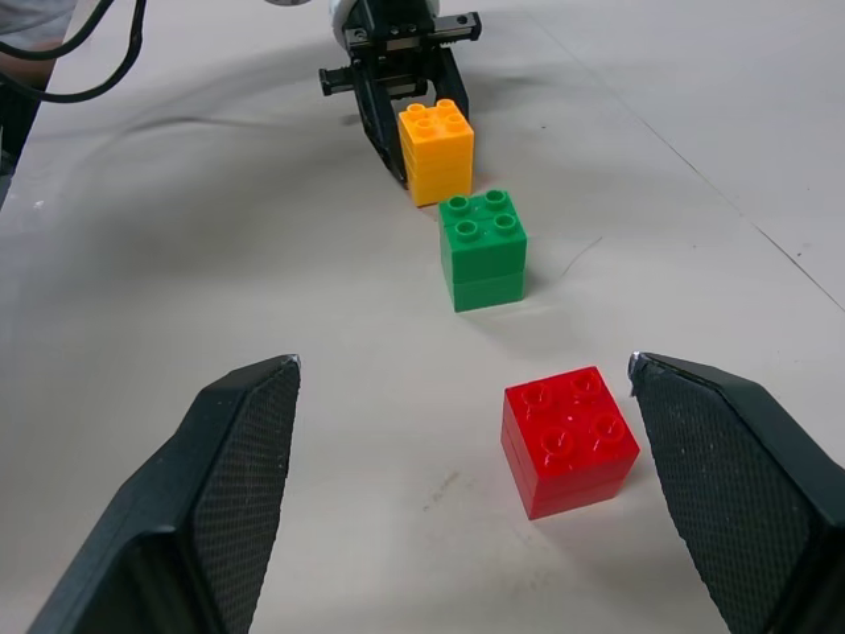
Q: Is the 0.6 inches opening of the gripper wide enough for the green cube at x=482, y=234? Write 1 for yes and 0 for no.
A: 0
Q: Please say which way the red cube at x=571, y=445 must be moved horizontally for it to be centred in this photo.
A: left
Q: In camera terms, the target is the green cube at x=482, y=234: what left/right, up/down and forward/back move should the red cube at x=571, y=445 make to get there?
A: left by 0.6 inches, up by 2.6 inches and forward by 2.4 inches
